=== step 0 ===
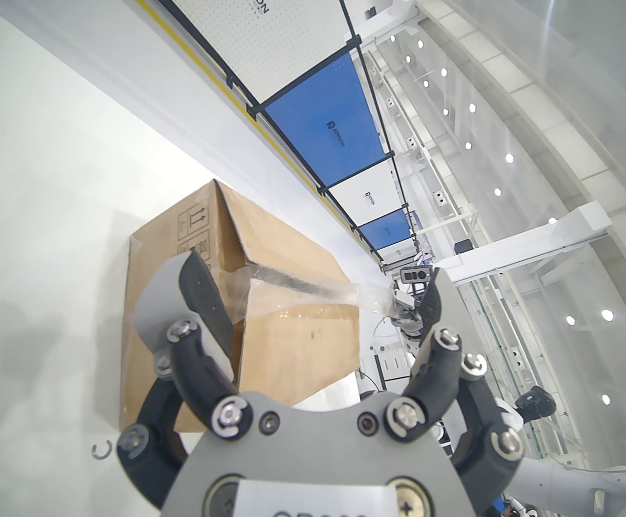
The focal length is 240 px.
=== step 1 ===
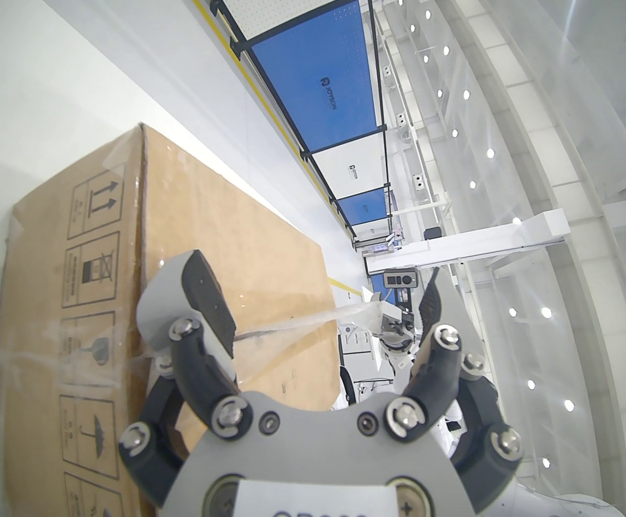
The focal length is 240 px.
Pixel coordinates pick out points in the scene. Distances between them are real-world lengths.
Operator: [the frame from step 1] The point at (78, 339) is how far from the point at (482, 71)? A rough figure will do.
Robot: roughly 22 feet
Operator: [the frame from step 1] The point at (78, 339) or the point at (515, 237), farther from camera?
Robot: the point at (515, 237)
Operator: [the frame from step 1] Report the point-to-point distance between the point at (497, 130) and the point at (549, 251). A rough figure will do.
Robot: roughly 8 feet
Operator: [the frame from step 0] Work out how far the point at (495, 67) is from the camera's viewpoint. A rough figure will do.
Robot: roughly 14 feet
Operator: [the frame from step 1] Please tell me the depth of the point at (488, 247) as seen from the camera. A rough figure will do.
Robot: roughly 15 feet
